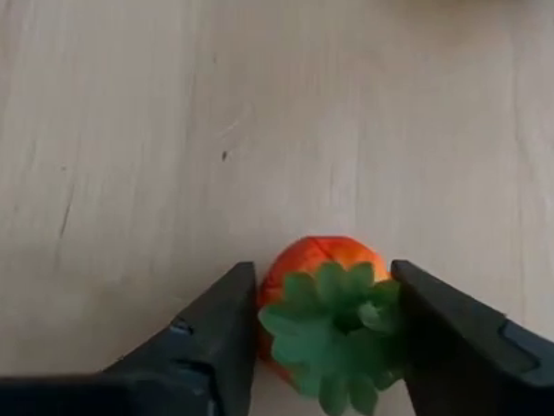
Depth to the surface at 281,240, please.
about 11.4 cm
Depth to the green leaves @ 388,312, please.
about 8.6 cm
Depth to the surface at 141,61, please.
about 12.1 cm
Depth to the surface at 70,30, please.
about 12.0 cm
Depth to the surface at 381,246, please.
about 11.7 cm
